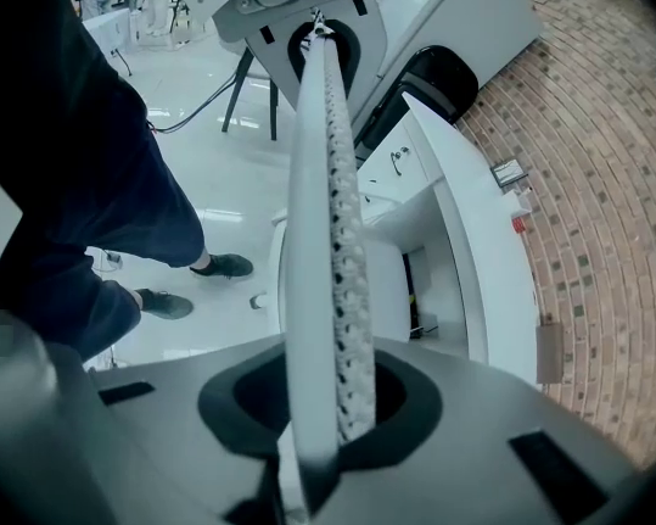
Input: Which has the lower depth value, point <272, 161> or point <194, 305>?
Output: I'd say point <194, 305>.
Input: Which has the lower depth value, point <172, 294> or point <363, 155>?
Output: I'd say point <172, 294>.
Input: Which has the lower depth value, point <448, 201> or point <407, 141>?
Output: I'd say point <448, 201>.
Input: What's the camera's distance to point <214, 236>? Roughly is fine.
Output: Roughly 77cm from the viewpoint.
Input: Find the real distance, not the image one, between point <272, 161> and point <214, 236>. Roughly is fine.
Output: approx 58cm
